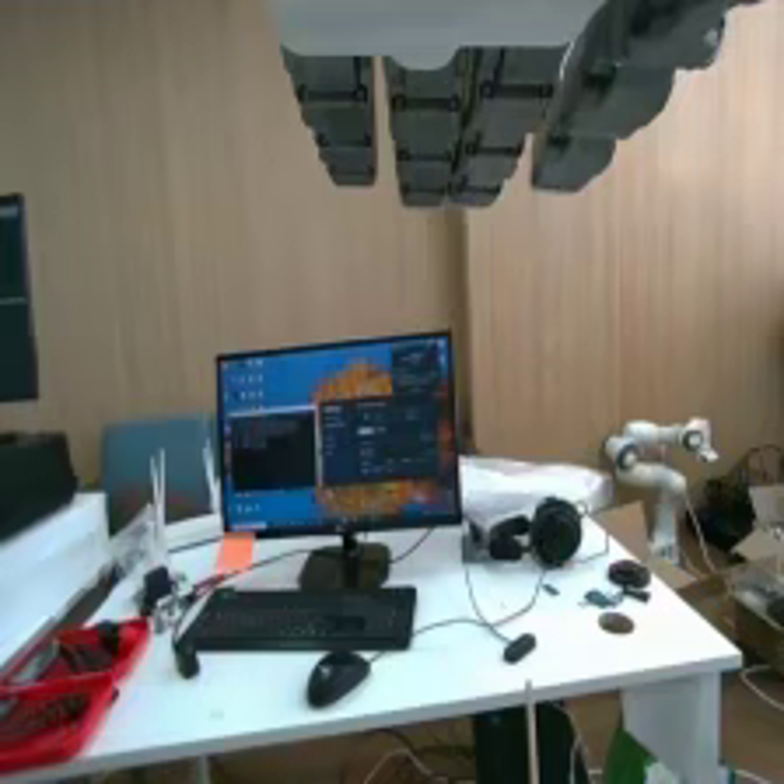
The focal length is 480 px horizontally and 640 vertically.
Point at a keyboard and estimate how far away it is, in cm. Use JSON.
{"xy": [383, 617], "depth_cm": 90.5}
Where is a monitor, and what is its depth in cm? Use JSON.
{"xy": [348, 439], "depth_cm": 108.0}
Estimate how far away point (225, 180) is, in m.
2.566
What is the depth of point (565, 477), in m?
1.203
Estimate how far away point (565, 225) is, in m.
2.605
